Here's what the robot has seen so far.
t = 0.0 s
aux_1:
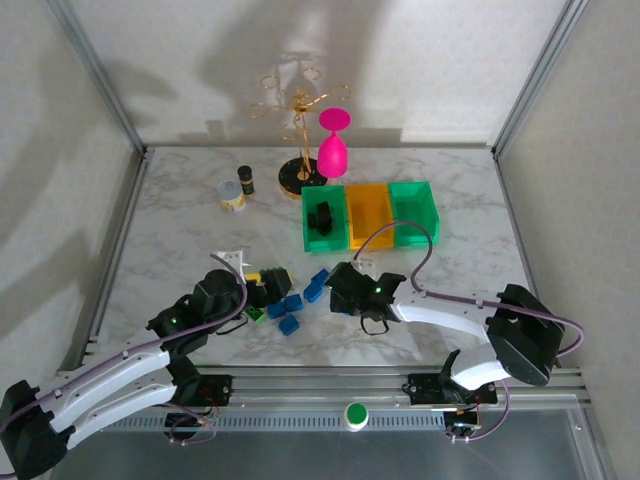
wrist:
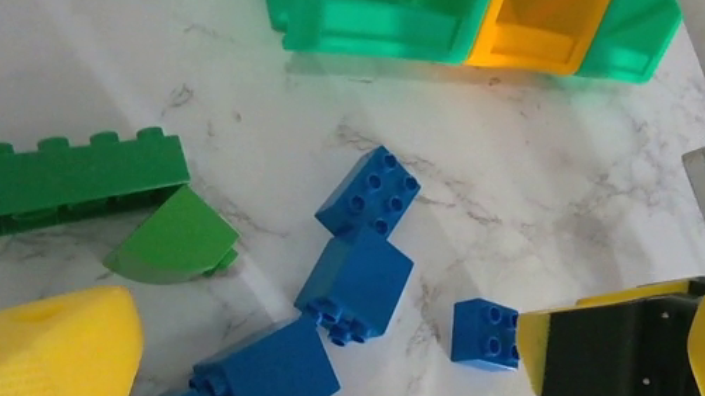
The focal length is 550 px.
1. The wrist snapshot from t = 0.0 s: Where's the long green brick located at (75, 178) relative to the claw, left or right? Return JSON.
{"value": "left"}
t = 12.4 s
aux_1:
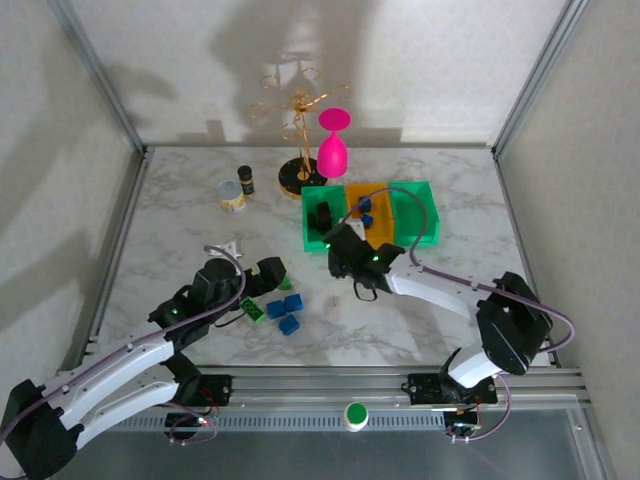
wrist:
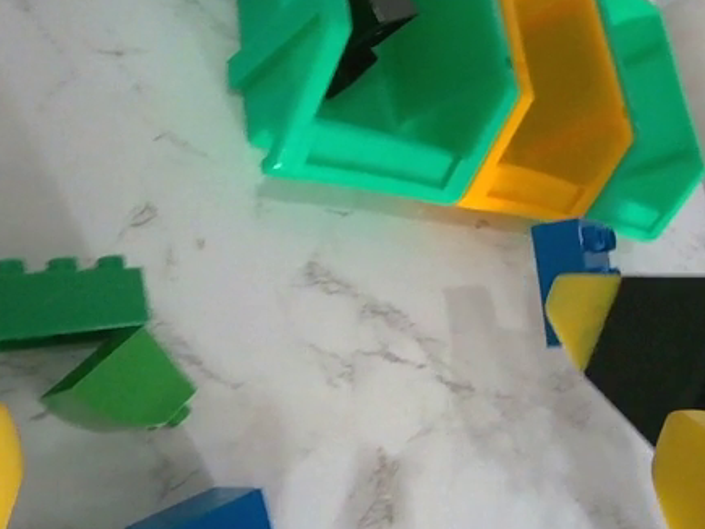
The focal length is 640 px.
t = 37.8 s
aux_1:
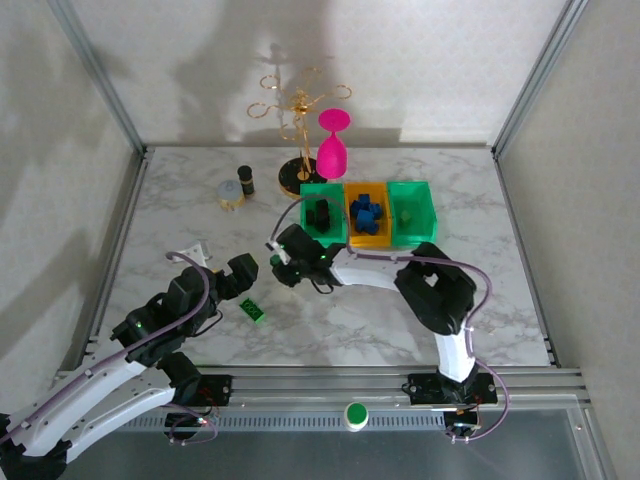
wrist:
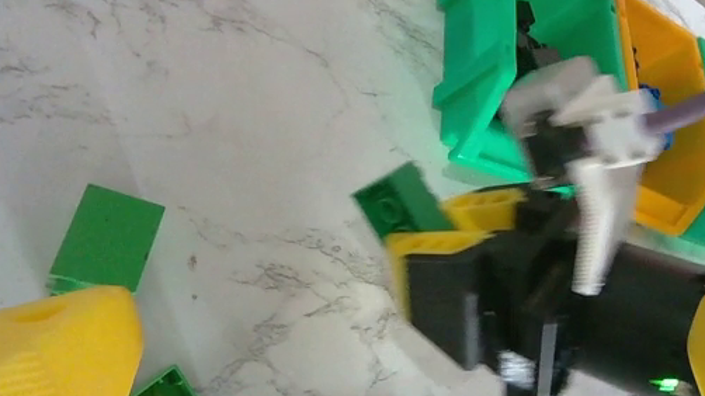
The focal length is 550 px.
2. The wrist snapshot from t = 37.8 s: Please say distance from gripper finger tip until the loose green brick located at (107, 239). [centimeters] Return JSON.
{"value_cm": 17.3}
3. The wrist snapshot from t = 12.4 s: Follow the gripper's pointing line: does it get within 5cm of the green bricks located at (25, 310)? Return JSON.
{"value": false}
